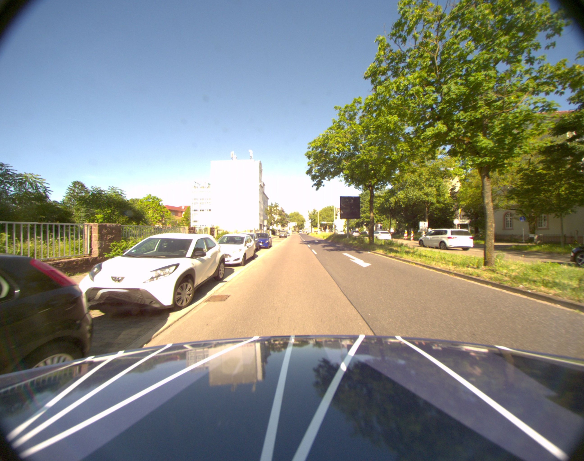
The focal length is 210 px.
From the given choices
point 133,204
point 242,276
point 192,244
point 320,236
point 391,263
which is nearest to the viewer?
point 192,244

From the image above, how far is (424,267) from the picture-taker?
782cm

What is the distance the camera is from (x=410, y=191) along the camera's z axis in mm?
35271

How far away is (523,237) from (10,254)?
4084 centimetres

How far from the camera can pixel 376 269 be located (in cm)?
830

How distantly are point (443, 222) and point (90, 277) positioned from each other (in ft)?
176

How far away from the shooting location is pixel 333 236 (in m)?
28.5

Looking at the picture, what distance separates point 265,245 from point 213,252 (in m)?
12.4

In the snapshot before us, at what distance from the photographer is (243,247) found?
31.9 ft

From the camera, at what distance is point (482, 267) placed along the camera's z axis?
6783 mm

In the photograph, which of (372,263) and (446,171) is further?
(446,171)

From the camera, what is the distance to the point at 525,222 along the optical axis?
81.9ft

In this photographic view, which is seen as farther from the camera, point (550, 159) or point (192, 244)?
point (550, 159)

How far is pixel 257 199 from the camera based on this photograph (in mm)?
59663

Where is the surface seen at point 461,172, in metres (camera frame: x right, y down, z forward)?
(26.79, -9.59, 32.66)

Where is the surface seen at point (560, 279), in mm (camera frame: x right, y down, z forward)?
(6903, 1193, 5287)

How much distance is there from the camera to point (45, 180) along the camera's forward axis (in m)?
16.6

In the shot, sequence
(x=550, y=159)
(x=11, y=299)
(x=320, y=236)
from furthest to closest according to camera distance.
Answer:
(x=320, y=236) > (x=550, y=159) > (x=11, y=299)

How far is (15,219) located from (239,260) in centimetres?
1045

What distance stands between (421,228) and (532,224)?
12.0 meters

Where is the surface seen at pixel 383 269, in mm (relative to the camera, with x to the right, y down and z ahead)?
(3656, 1464, 8264)

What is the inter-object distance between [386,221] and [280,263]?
237ft

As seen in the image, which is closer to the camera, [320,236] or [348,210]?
[348,210]
